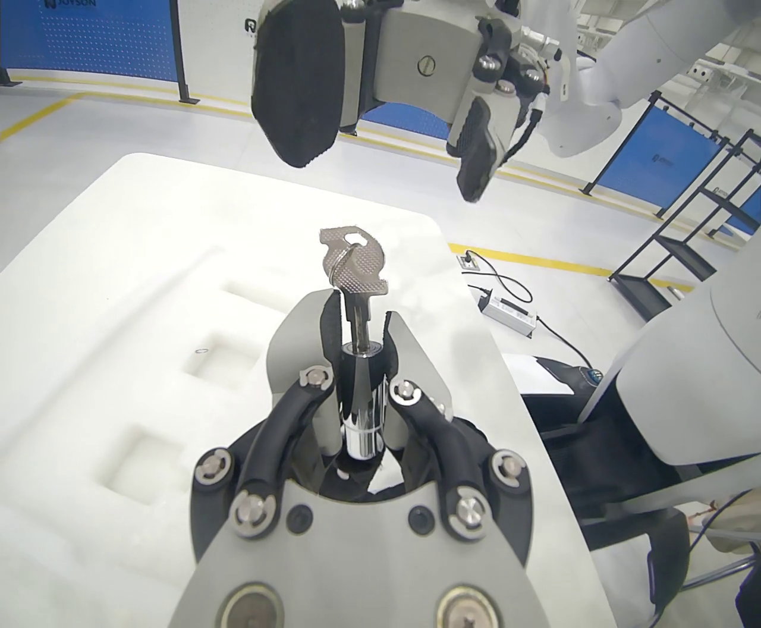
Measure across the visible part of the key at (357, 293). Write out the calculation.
True size: about 5.1 cm
Edge pixels: (349, 226), (364, 352)
Size in the image = sqrt((364 - 349)^2 + (352 - 226)^2) = 127 px
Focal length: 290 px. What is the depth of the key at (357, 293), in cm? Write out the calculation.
Distance from the camera = focal length * true size / size in the image = 290 * 5.1 / 127 = 11.6 cm
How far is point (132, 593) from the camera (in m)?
0.130
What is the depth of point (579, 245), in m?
2.301
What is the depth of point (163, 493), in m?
0.169
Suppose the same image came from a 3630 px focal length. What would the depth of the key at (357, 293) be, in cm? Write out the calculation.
Distance from the camera = focal length * true size / size in the image = 3630 * 5.1 / 127 = 145.8 cm
